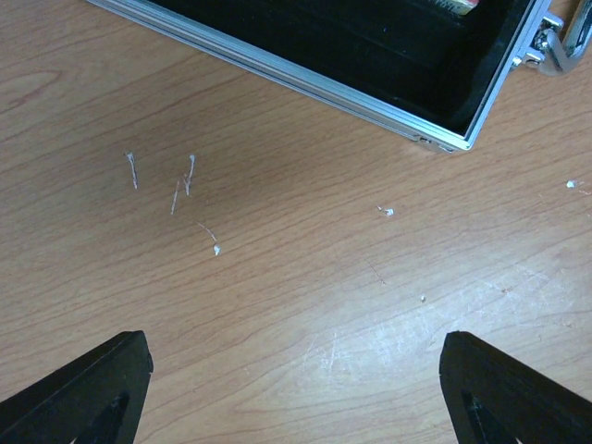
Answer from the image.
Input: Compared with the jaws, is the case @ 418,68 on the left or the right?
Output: right
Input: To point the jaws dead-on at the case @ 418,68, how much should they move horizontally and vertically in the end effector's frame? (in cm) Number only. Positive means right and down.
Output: [5.8, -6.6]
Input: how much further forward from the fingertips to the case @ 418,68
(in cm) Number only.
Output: 11.4
